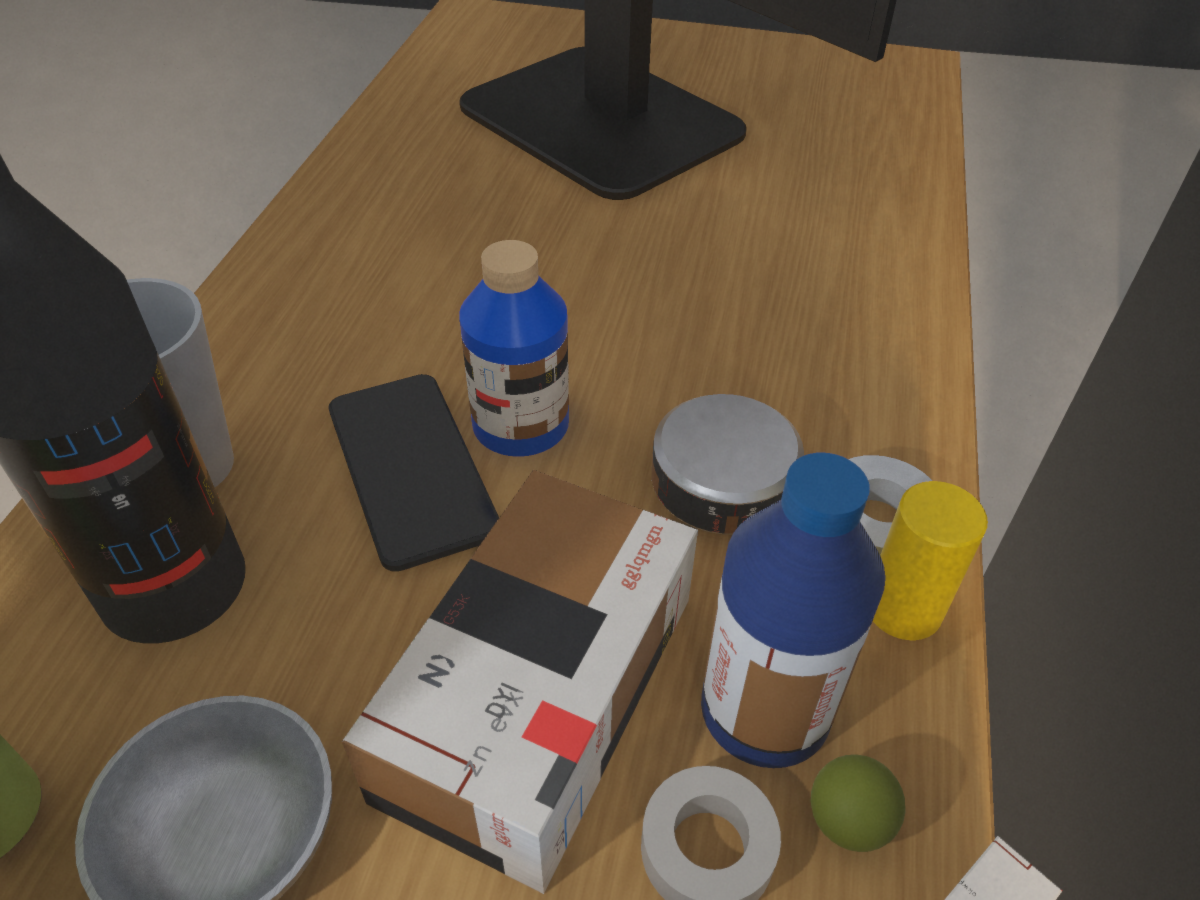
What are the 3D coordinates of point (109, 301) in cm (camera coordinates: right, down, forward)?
(-19.2, -5.8, 38.1)

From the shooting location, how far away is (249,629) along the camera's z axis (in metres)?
0.50

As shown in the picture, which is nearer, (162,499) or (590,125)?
(162,499)

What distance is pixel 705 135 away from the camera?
83.1 centimetres

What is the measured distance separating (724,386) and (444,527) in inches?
8.21

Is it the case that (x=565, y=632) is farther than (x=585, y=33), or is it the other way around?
(x=585, y=33)

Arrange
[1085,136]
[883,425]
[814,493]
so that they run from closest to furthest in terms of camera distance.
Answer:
1. [814,493]
2. [883,425]
3. [1085,136]

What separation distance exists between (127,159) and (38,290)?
2492 millimetres

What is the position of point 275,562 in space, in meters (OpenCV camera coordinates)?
(-0.177, 0.061, 0.532)

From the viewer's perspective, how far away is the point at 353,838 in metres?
0.43

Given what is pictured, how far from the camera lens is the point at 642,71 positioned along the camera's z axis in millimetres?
827

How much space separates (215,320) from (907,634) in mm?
492

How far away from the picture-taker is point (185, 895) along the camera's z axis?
409 mm

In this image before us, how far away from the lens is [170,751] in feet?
1.44

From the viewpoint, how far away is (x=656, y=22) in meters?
1.01

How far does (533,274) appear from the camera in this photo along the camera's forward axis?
51.7 cm

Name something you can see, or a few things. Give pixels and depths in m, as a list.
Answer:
- box [525,677]: 0.416 m

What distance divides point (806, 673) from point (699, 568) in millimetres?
146
